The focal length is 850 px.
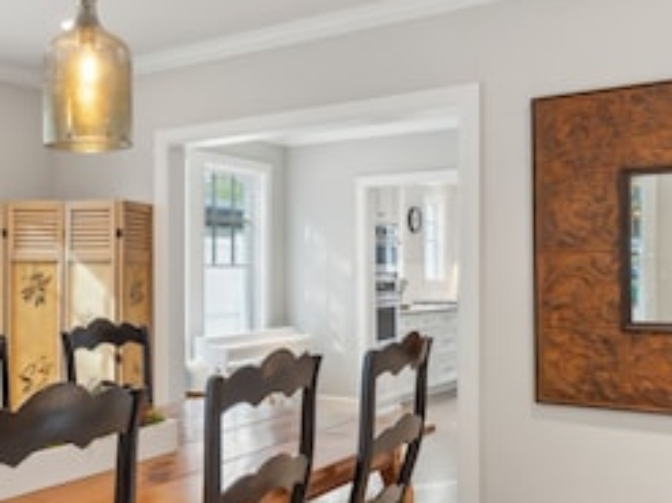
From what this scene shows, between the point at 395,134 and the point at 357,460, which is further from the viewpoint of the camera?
the point at 395,134

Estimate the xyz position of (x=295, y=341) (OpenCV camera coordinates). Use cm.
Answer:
(-40, 80, 764)

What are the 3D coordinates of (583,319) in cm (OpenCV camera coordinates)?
(94, 28, 373)

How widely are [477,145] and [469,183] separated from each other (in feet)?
0.54

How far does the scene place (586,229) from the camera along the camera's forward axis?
3718mm

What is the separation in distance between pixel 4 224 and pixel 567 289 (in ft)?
9.42

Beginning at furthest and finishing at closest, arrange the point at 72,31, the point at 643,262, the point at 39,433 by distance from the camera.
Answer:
the point at 643,262
the point at 72,31
the point at 39,433

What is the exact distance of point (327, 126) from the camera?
4.33 meters

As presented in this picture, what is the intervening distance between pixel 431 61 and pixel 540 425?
1657 millimetres

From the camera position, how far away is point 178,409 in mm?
3360

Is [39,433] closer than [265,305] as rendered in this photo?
Yes

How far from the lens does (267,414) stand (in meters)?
3.22

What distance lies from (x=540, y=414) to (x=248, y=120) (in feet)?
6.50

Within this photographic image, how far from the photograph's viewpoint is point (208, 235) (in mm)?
7171

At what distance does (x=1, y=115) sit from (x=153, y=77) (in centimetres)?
94

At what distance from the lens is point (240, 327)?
7544mm

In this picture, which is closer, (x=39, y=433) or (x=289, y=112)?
(x=39, y=433)

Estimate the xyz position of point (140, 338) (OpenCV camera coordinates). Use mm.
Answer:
(-778, 346, 3275)

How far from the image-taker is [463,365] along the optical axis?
3948 mm

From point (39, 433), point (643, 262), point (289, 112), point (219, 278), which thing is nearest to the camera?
point (39, 433)

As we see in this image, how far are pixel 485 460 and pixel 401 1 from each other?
207 cm

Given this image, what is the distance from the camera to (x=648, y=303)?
143 inches

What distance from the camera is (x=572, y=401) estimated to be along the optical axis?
375 cm
